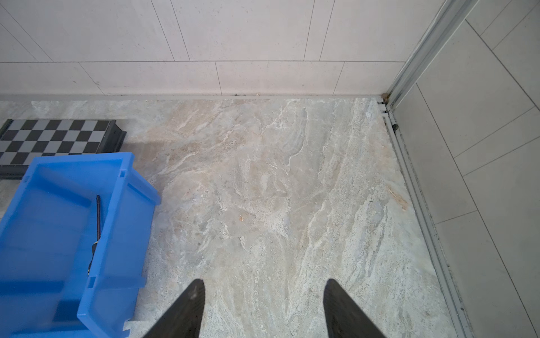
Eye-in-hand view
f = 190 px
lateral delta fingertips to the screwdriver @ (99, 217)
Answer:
The lateral move that lines the hand up with the screwdriver @ (99, 217) is 31.5 cm left.
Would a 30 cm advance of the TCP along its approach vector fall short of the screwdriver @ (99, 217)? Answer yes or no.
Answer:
No
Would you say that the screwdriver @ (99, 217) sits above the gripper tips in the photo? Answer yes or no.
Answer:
Yes.
